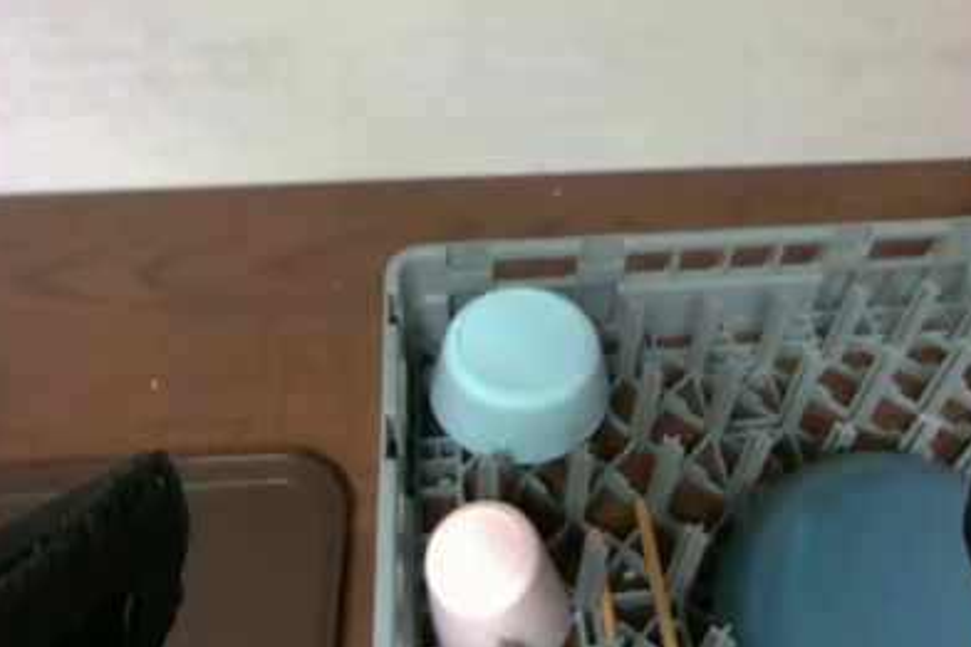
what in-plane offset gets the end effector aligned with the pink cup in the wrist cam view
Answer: Aligning the claw with the pink cup in the end effector's frame takes 3.1 centimetres to the left and 24.8 centimetres down.
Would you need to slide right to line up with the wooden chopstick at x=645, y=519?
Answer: yes
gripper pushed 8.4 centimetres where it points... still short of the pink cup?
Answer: yes
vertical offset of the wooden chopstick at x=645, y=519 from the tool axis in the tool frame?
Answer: The up/down move of the end effector in its own frame that lines it up with the wooden chopstick at x=645, y=519 is 30.6 centimetres down.
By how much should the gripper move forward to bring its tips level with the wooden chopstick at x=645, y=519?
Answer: The gripper's remaining advance to be level with the wooden chopstick at x=645, y=519 is 30.8 centimetres.
